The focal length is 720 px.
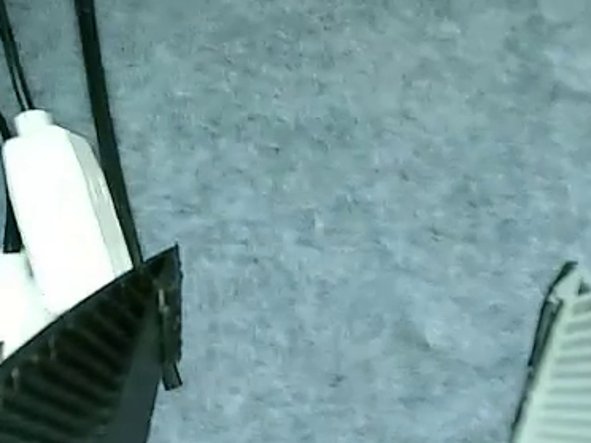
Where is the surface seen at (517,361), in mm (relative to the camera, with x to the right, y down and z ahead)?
(66, 42, 228)

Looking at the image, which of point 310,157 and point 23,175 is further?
point 310,157

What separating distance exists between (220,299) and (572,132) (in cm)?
11.3

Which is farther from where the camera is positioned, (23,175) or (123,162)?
(123,162)

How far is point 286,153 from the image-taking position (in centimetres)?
21.1

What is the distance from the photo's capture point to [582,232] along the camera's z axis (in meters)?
0.22

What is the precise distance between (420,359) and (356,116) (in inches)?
3.01

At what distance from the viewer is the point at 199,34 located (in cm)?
20.2

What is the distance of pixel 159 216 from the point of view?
0.700ft

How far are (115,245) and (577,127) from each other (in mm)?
135

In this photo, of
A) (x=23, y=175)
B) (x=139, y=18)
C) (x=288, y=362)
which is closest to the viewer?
(x=23, y=175)

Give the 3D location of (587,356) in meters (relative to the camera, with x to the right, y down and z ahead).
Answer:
(0.039, 0.018, 0.104)

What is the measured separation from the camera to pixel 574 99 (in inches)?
8.34

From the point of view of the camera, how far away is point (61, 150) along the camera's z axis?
18.3cm

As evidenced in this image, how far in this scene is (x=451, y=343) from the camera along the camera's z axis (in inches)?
8.88

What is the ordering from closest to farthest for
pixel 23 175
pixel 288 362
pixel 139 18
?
pixel 23 175 < pixel 139 18 < pixel 288 362

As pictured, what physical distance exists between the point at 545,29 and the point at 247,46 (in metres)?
0.08

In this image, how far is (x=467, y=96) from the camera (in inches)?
8.27

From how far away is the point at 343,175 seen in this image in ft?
0.70

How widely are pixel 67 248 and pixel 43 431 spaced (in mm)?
99

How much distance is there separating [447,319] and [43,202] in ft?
0.40

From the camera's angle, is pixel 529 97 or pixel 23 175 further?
pixel 529 97

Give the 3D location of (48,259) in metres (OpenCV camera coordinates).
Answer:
(-0.063, 0.010, 0.181)
